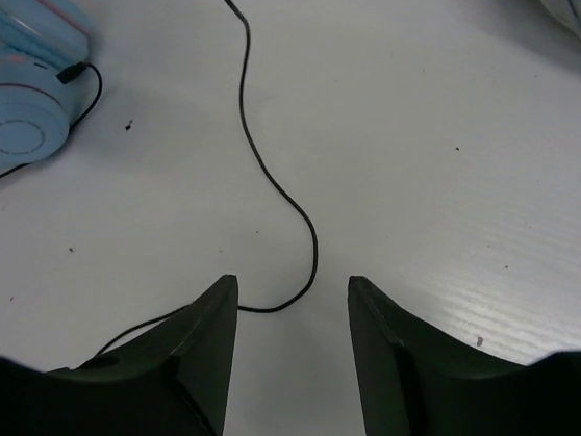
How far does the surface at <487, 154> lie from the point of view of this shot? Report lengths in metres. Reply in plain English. I'd say 0.237 meters.
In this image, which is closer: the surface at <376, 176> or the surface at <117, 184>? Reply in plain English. The surface at <376, 176> is nearer.
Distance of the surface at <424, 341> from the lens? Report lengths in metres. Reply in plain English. Close to 0.086 meters.
